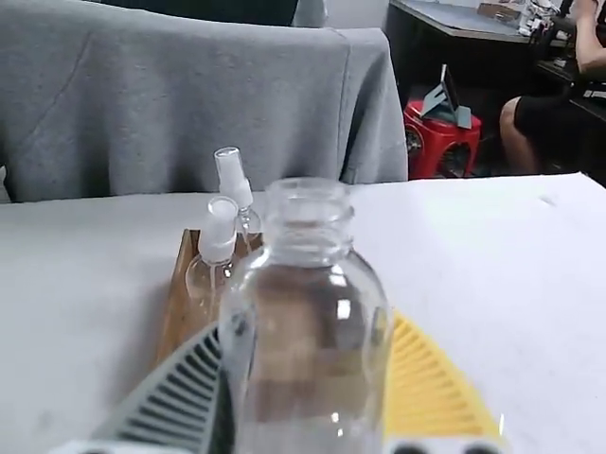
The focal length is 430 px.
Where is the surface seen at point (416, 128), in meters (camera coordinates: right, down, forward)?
(0.431, -0.386, 1.639)

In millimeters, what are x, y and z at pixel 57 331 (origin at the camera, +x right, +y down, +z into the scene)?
(-195, 81, 339)

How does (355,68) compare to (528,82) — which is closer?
(355,68)

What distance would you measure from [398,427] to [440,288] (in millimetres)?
370

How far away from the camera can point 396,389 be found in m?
0.10

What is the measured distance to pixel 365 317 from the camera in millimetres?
96

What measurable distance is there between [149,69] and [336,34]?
198 mm

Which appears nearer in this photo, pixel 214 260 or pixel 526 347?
pixel 214 260

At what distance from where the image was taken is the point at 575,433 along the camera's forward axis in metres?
0.33

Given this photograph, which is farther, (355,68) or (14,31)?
(355,68)

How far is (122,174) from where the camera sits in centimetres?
47.8

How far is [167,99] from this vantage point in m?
0.44

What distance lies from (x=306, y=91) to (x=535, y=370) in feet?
1.18

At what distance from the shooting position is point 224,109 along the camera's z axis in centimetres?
46.2

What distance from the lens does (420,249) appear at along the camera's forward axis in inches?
18.96

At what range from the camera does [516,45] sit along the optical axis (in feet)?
5.92

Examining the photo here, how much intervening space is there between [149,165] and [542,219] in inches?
19.64

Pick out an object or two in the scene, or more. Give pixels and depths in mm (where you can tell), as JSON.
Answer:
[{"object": "clear bottle", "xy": [308, 312]}, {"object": "grey cloth-covered seat", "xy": [189, 95], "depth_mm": 444}]
